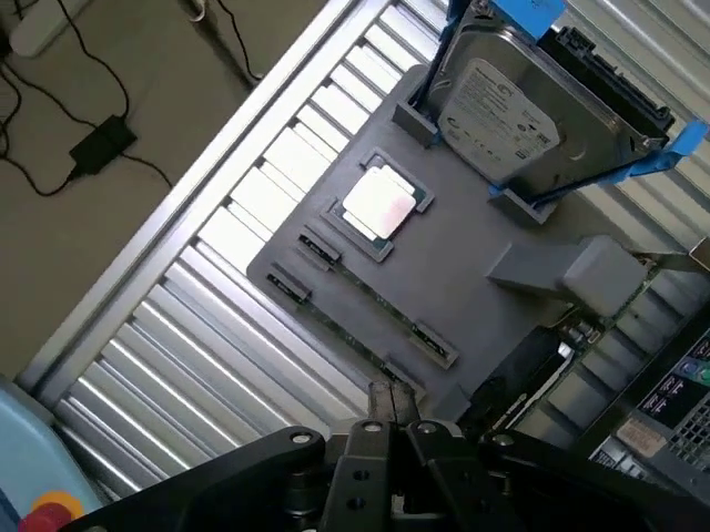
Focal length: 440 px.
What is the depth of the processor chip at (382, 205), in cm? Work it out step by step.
Physical span ≈ 4.3 cm
Endpoints: (355, 184), (402, 221)
Apparent span = sqrt((402 - 355)^2 + (221 - 184)^2) = 60 px
Distance from the camera = focal length * physical span / apparent span = 440 * 4.3 / 60 = 31.5 cm
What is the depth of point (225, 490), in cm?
8.6
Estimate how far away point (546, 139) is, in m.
0.221
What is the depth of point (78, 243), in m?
1.181
